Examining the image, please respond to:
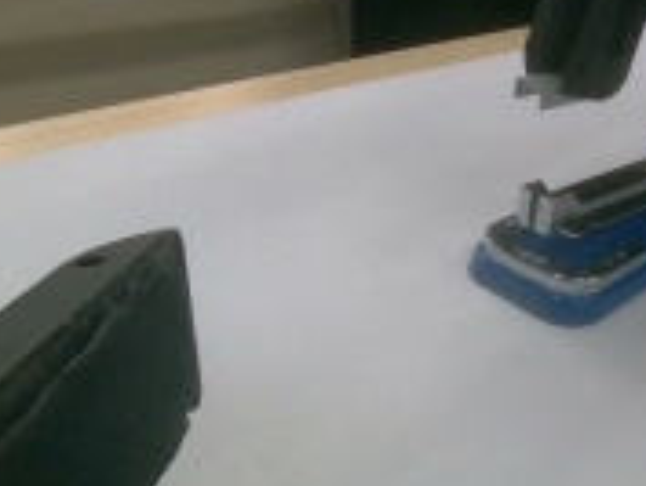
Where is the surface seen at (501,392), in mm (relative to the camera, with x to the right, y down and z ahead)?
(56, 47, 242)

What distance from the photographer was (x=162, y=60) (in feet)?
5.576

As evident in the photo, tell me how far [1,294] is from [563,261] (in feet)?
0.641

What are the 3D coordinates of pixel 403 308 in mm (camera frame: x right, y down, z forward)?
(29, 23, 284)

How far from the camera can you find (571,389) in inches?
9.55

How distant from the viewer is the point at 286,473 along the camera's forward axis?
219 millimetres

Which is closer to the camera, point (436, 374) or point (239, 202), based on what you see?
point (436, 374)

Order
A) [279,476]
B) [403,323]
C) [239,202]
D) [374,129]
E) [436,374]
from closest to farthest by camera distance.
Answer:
[279,476], [436,374], [403,323], [239,202], [374,129]

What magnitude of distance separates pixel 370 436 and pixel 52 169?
220 millimetres

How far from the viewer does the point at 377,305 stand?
28.6 centimetres

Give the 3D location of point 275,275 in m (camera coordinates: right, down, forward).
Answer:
(-0.016, 0.012, 0.303)

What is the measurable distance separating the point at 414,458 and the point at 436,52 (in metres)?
0.431

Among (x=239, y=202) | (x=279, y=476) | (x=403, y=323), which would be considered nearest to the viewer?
(x=279, y=476)

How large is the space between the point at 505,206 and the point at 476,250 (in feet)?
0.169

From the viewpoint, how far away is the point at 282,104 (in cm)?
45.4

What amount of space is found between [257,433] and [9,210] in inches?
6.72

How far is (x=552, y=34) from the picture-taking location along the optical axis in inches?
10.52

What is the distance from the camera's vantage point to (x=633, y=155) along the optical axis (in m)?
0.402

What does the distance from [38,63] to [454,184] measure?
1.365m

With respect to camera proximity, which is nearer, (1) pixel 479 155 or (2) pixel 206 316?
(2) pixel 206 316

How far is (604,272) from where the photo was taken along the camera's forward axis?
0.274m

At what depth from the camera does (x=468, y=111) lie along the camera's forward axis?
455 millimetres

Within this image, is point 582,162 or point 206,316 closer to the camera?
point 206,316
